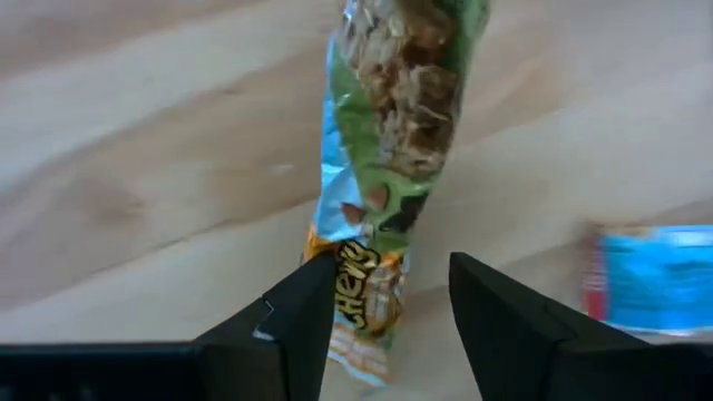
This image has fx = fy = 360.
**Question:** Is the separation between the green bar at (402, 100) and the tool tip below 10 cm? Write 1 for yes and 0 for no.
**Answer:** 1

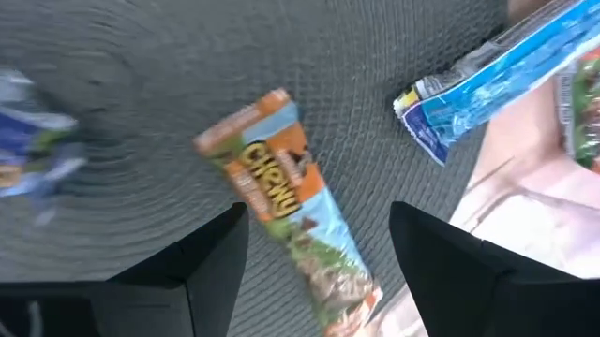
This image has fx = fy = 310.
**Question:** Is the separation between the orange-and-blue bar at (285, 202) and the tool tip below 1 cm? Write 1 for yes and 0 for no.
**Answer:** 0

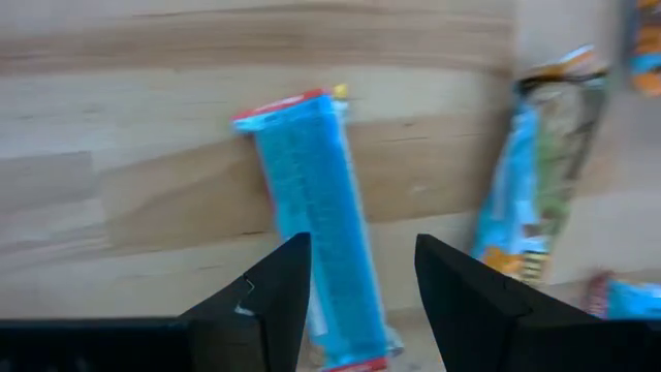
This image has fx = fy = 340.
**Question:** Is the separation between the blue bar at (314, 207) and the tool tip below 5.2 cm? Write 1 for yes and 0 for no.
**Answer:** 1

